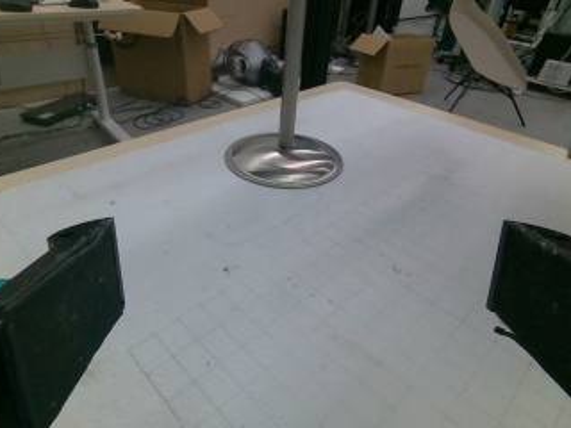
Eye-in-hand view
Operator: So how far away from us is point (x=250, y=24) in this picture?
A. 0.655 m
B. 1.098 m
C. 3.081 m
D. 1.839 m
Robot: C. 3.081 m
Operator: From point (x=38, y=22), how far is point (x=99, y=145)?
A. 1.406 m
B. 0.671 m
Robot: B. 0.671 m
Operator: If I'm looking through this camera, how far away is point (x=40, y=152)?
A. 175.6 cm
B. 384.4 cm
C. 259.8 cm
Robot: A. 175.6 cm
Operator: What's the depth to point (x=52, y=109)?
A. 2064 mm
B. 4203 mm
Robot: A. 2064 mm
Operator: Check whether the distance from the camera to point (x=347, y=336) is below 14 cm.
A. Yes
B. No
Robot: B. No
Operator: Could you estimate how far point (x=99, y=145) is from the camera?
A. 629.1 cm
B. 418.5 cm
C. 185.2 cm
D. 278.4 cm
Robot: C. 185.2 cm
